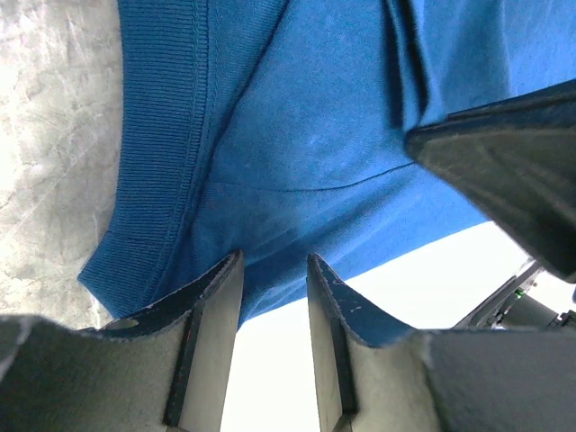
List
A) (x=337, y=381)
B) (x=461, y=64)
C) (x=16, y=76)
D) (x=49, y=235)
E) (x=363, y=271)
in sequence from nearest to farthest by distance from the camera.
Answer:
(x=337, y=381)
(x=16, y=76)
(x=49, y=235)
(x=461, y=64)
(x=363, y=271)

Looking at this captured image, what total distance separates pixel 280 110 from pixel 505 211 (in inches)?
3.80

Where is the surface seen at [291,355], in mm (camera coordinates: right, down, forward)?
(3, 89, 226)

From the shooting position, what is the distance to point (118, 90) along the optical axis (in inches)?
3.79

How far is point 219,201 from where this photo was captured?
0.127 meters

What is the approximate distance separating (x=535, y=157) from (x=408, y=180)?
2.78 inches

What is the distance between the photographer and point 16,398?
0.109 ft

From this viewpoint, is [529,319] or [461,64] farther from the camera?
[529,319]

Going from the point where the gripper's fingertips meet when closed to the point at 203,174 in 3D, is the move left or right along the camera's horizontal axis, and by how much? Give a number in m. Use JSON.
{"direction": "left", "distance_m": 0.023}

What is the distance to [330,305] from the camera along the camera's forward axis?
8.9cm

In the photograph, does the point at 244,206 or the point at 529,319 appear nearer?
the point at 244,206

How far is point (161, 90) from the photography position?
10.1 cm

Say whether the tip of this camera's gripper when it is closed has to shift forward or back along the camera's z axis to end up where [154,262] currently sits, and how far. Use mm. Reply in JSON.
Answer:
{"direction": "back", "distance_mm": 29}

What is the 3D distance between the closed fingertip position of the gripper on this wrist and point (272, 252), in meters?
0.008

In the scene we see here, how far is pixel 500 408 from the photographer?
2.9 cm

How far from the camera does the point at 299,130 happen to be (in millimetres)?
133

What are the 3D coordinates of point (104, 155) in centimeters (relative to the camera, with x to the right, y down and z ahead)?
(-5.3, -1.8, 10.2)

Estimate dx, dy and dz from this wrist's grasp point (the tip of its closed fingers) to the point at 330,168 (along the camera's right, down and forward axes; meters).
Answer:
(0.025, -0.039, 0.001)

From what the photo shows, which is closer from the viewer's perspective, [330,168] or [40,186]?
[40,186]

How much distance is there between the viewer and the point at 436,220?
9.09 inches

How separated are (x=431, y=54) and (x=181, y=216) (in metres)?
0.130

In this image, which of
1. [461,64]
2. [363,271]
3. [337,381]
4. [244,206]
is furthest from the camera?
[363,271]

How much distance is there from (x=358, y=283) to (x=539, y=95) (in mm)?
147

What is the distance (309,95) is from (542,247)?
0.104 metres

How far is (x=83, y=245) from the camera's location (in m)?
0.111

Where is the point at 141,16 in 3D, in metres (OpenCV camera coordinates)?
(-0.037, -0.052, 0.090)

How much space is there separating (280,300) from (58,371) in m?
0.139
